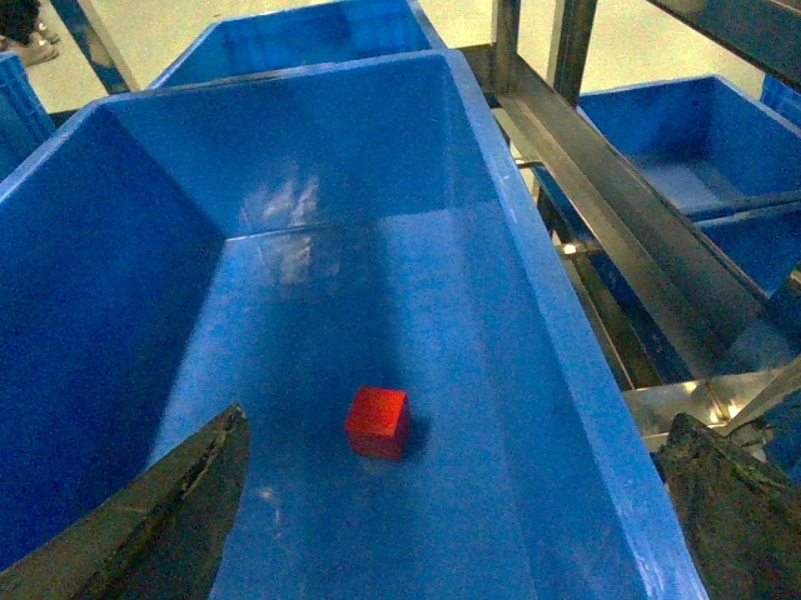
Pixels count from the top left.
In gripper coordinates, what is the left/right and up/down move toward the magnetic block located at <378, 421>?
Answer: left: 1.4 in, down: 6.1 in
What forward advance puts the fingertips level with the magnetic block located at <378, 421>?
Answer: 6.7 in
